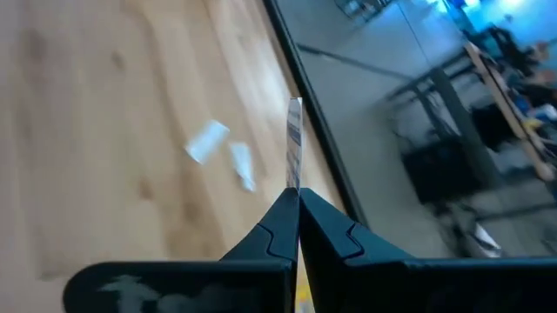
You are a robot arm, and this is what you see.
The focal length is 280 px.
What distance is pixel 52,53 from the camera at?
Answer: 26.0 centimetres
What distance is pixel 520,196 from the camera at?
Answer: 295.5 centimetres
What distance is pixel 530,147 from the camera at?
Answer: 201.5 centimetres
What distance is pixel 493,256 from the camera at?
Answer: 258.0 centimetres
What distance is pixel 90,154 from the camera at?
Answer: 24.7 centimetres
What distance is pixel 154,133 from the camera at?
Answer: 29.2 centimetres
